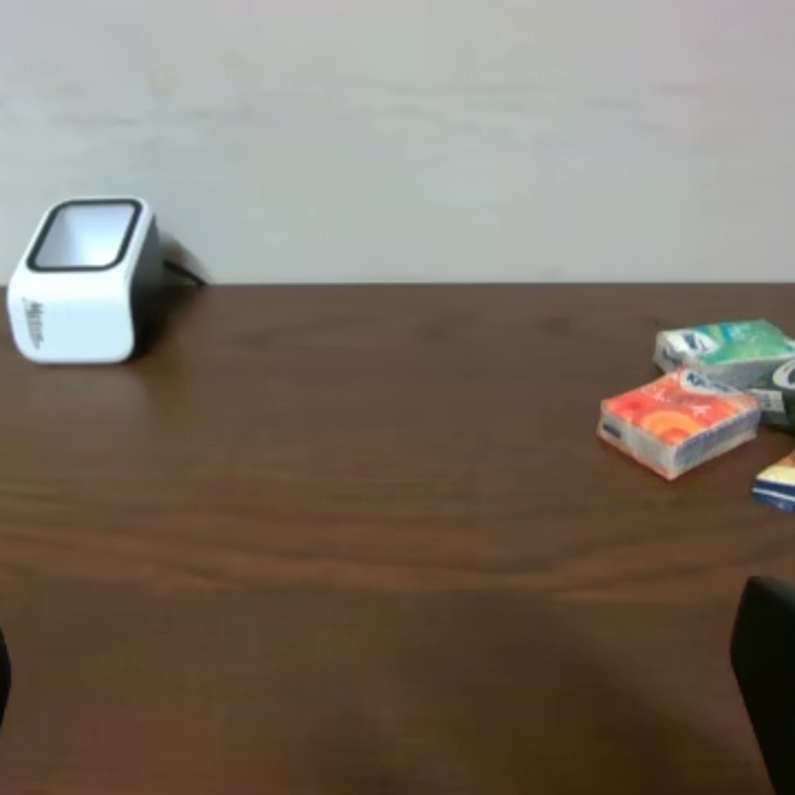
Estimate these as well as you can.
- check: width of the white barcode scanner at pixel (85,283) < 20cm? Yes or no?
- yes
